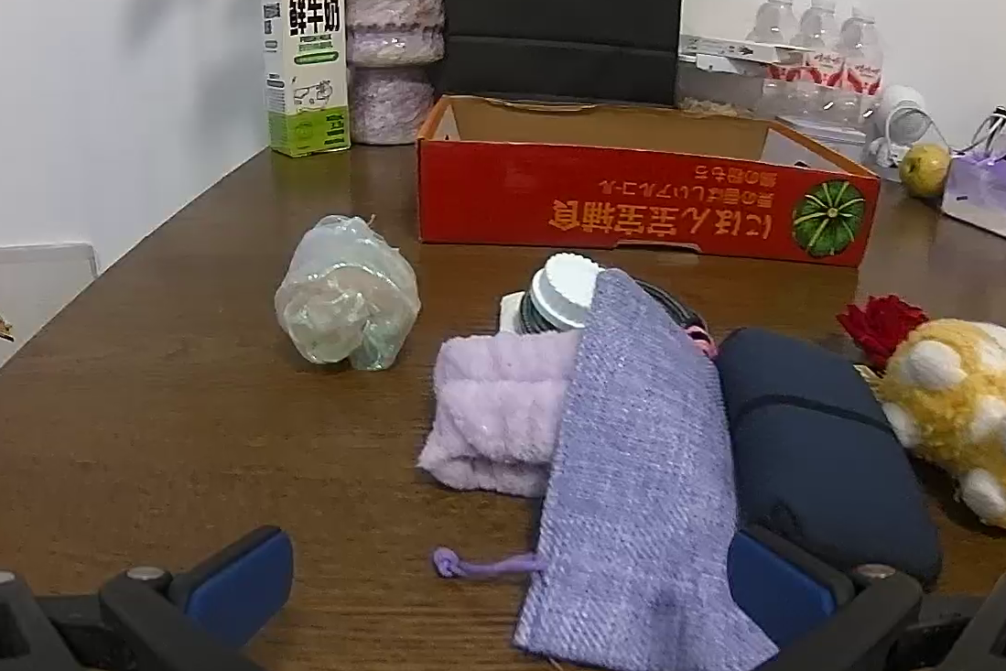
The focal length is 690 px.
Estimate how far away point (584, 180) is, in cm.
43.0
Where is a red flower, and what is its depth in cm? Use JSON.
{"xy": [877, 321], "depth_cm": 31.6}
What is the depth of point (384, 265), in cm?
29.4
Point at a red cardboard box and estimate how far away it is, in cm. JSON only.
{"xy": [643, 202], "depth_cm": 43.9}
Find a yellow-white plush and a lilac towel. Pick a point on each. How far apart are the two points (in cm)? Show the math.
Yellow-white plush: at (982, 413), depth: about 21.5 cm
Lilac towel: at (488, 404), depth: about 22.6 cm
Offset in the image plane: about 18.7 cm
Depth offset = 22.6 - 21.5 = 1.1 cm
Total distance = sqrt(offset in the image plane^2 + depth offset^2) = sqrt(18.7^2 + 1.1^2) = 18.7 cm
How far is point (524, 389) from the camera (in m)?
0.228
